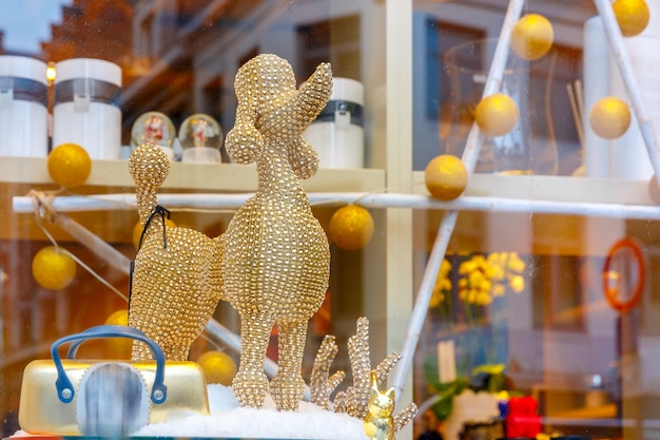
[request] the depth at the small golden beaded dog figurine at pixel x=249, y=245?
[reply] 2.08 meters.
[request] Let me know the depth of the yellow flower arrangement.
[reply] 2.69 meters.
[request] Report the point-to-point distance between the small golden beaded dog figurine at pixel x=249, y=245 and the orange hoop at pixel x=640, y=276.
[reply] 0.93 meters.
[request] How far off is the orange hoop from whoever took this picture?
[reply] 2.72 meters.
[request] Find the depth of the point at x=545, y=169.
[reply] 2.70 meters.
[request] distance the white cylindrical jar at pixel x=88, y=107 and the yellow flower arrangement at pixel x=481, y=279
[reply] 0.75 meters.
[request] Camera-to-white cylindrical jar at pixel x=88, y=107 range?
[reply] 2.59 meters.
